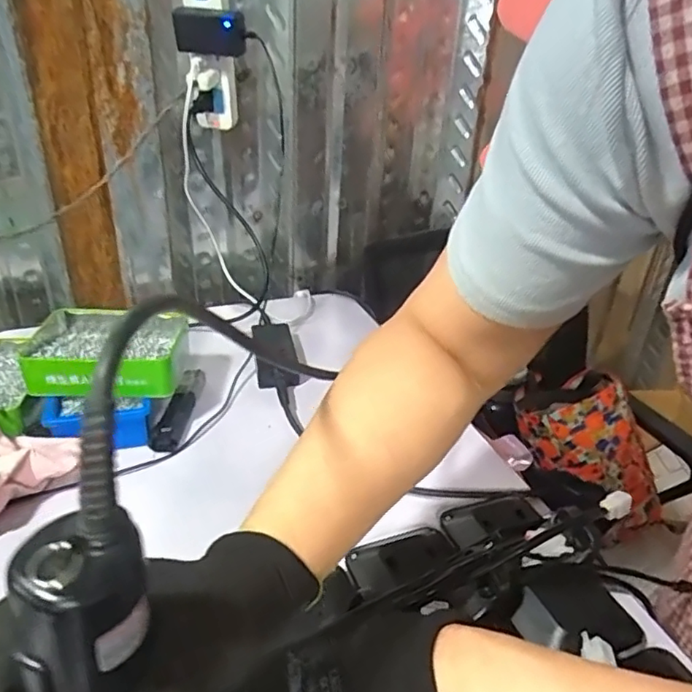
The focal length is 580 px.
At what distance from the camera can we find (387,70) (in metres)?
0.912

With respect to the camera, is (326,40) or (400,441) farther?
(326,40)

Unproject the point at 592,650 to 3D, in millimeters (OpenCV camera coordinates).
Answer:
(170, 209, 397)

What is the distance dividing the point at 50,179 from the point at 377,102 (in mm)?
507

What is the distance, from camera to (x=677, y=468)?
1470 millimetres

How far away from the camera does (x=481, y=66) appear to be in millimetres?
941

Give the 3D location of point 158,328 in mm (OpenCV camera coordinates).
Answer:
(-223, -21, 686)

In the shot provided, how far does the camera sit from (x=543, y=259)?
0.971ft

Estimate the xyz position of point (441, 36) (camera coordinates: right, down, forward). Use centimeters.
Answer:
(16.0, -51.8, 95.6)

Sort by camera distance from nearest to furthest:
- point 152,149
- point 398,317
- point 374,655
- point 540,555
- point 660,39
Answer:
point 660,39 → point 374,655 → point 398,317 → point 540,555 → point 152,149

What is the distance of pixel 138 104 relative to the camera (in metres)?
0.778

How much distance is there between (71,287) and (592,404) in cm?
79.8

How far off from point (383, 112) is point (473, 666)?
86.7cm

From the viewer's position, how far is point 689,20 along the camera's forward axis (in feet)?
0.663

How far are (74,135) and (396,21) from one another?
50.3cm

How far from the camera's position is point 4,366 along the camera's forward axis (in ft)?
2.262

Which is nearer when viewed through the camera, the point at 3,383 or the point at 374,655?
the point at 374,655

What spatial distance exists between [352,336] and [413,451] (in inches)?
20.51

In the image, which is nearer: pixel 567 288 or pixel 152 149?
pixel 567 288

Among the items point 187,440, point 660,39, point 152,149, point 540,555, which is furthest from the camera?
point 152,149

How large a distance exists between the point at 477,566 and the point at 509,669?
0.151 m

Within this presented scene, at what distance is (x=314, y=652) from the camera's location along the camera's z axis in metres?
0.313

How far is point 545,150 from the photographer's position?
260 millimetres
